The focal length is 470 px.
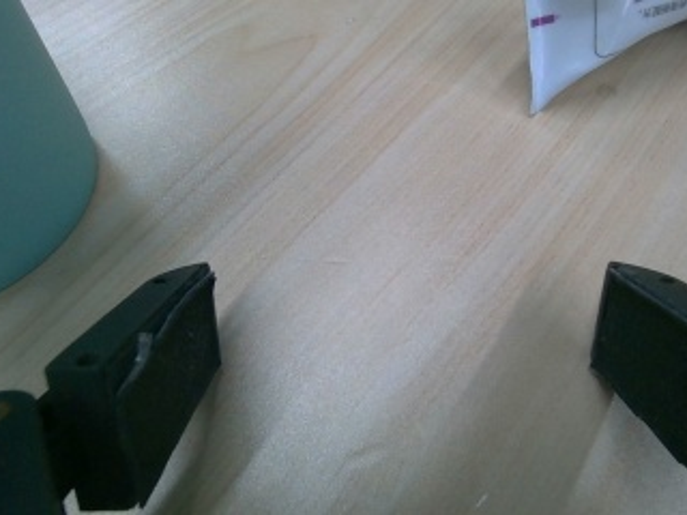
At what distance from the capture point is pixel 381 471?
0.292ft

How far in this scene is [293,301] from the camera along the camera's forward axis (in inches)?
4.20

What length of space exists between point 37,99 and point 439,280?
3.67 inches

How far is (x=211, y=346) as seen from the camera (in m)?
0.088

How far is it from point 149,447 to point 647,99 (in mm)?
157

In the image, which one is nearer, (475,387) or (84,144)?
(475,387)

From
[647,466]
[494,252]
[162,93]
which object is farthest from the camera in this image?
[162,93]

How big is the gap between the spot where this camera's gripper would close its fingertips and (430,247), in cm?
1.1

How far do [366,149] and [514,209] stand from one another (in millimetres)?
43

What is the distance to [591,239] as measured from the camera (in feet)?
0.371

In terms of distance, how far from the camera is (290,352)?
0.101m

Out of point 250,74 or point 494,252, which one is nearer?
point 494,252

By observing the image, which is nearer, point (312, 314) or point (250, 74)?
point (312, 314)

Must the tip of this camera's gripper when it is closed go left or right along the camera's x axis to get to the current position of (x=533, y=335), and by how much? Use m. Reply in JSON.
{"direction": "right", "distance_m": 0.028}

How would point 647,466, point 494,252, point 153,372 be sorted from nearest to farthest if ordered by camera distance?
point 153,372 → point 647,466 → point 494,252

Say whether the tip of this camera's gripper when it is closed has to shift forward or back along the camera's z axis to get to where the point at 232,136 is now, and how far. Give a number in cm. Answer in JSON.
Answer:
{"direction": "forward", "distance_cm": 1.9}

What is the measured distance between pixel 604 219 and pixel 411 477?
79 mm

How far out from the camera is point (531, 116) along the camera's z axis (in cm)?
13.3

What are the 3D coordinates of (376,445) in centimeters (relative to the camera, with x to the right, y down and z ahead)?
(0.7, 3.7, 9.1)

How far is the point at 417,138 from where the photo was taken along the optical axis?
0.130 m

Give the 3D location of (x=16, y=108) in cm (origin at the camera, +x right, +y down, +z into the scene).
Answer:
(-6.3, -2.9, 9.0)

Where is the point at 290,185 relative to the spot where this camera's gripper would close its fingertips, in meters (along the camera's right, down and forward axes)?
(-0.028, -0.025, 0.011)

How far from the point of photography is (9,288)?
109 mm

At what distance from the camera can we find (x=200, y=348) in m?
0.081

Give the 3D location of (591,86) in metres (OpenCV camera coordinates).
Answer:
(0.076, -0.052, 0.139)

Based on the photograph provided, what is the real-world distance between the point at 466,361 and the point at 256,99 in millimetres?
95

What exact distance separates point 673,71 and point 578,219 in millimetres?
71
